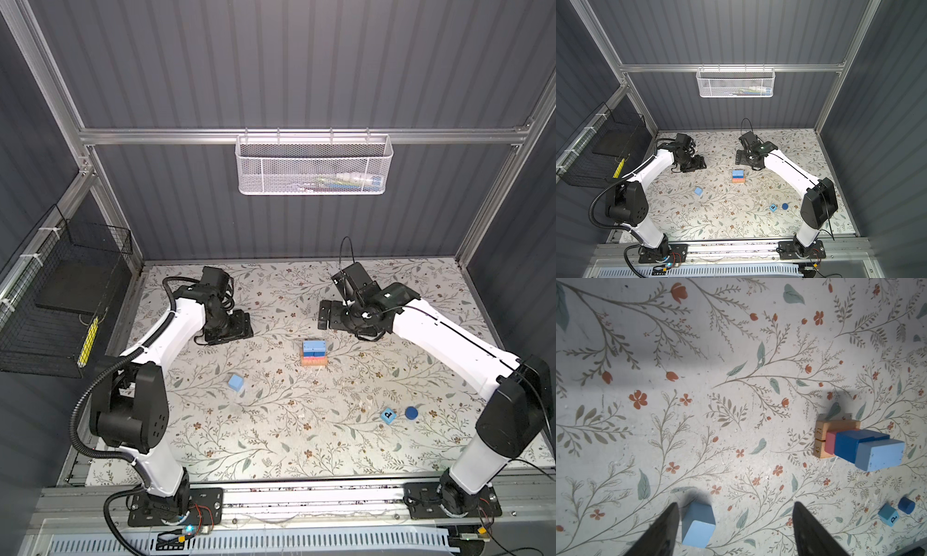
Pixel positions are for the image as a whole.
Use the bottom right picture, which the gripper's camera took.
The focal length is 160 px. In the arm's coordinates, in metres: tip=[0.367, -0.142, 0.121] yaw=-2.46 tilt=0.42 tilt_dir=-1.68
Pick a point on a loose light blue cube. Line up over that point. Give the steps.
Loose light blue cube: at (698, 526)
Where the gripper would land: (707, 449)
Gap right in the image ~ -0.016 m
Gap up in the image ~ -0.075 m
Image right, in the arm's axes = (cos(yaw), sin(yaw)) = (cos(-2.46), sin(-2.46)) = (-0.777, -0.630)
Image up, in the arm's axes = (-sin(yaw), cos(yaw)) = (0.630, -0.777)
Move = gap right * image right + gap up * image up = -0.016 * (-0.777, -0.630) + (-0.075) * (0.630, -0.777) = (-0.035, 0.068) m
Goal = tip + move = (0.367, -0.142) + (-0.035, 0.068) = (0.332, -0.074) m
Distance to move = sqrt((-0.035)**2 + 0.068**2) = 0.076 m
Lined up before the move (within 0.02 m)? 0.076 >= 0.02, so no
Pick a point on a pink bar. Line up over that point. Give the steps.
Pink bar: at (830, 441)
Where the gripper would land: (707, 449)
Gap right in the image ~ 0.170 m
Gap up in the image ~ -0.001 m
Image right, in the arm's axes = (cos(yaw), sin(yaw)) = (cos(-2.46), sin(-2.46)) = (-0.777, -0.630)
Image up, in the arm's axes = (-sin(yaw), cos(yaw)) = (0.630, -0.777)
Move = gap right * image right + gap up * image up = 0.170 * (-0.777, -0.630) + (-0.001) * (0.630, -0.777) = (-0.133, -0.106) m
Goal = tip + move = (0.367, -0.142) + (-0.133, -0.106) = (0.234, -0.248) m
Distance to move = sqrt((-0.133)**2 + (-0.106)**2) = 0.170 m
Lined up before the move (within 0.02 m)? 0.170 >= 0.02, so no
